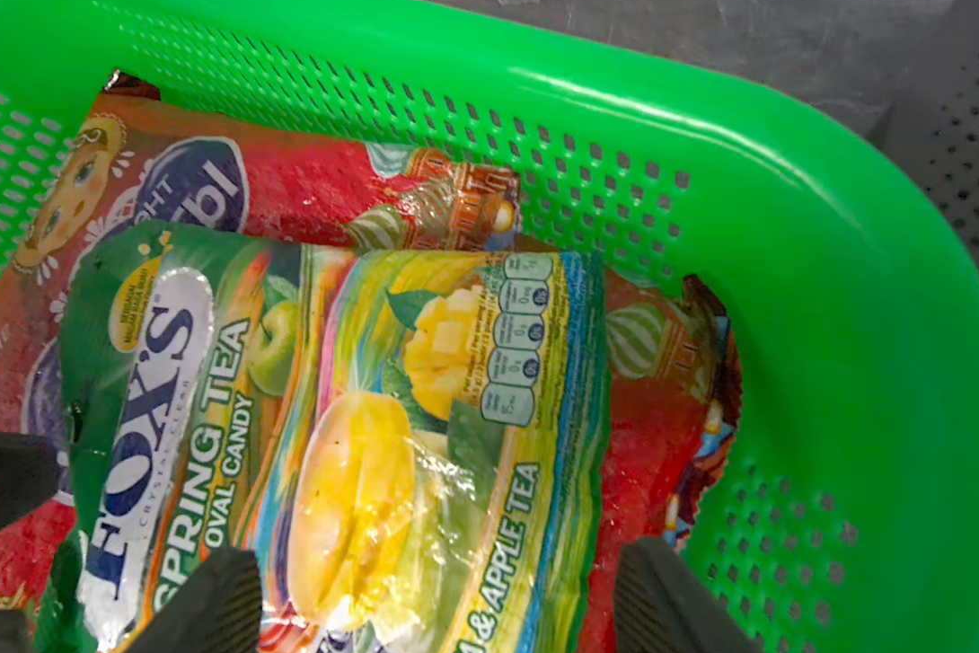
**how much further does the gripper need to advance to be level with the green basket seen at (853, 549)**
1.8cm

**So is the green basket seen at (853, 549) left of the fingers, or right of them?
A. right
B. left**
A

